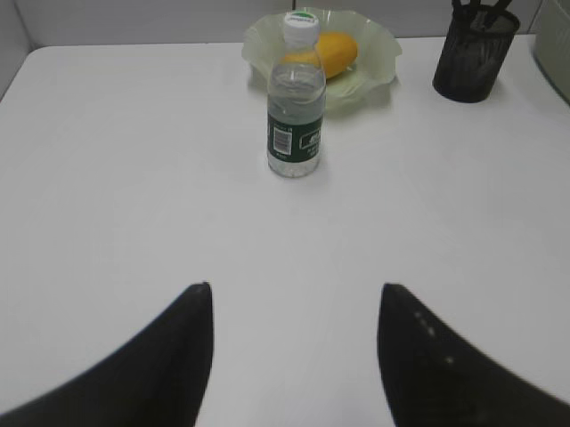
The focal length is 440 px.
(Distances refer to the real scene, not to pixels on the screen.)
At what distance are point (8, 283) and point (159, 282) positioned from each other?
0.128 metres

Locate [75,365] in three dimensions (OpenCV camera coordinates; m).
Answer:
(-0.158, 0.125, 0.332)

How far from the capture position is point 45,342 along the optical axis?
34.4 cm

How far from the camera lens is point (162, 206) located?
44.2cm

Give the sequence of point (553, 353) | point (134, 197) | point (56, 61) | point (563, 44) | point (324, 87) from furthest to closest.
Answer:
point (56, 61), point (563, 44), point (134, 197), point (324, 87), point (553, 353)

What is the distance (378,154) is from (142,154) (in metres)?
0.269

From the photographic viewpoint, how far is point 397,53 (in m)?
0.576

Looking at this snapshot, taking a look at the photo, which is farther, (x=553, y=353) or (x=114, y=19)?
(x=114, y=19)

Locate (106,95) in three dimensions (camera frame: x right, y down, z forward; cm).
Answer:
(-23.3, -13.4, 57.5)

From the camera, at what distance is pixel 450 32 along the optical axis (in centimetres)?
55.7

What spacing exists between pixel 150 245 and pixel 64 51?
0.408 meters

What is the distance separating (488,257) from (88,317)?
0.354 metres

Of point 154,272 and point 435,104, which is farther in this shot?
point 435,104

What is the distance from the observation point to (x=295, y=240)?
416 mm

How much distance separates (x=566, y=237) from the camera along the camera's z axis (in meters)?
0.427

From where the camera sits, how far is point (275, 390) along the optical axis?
1.055 feet

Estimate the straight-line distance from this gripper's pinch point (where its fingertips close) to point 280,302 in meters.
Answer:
0.256

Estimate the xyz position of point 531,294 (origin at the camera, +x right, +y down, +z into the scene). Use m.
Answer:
(0.213, 0.083, 0.382)

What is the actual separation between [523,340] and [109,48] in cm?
64.4

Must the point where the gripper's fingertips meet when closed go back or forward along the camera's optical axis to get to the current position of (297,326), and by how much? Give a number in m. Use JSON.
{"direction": "forward", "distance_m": 0.237}

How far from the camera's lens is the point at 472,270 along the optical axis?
397 mm

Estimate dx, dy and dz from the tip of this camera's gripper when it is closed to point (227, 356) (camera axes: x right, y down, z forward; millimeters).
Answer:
(-47, 86, 218)

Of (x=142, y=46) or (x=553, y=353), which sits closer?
(x=553, y=353)

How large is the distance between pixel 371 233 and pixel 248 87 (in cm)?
28.7

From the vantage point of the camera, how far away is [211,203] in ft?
1.467

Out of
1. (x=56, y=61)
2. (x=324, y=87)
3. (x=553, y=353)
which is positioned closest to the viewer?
(x=553, y=353)

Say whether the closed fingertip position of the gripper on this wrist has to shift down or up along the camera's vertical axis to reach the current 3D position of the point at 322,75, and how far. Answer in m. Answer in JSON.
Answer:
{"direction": "up", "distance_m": 0.152}
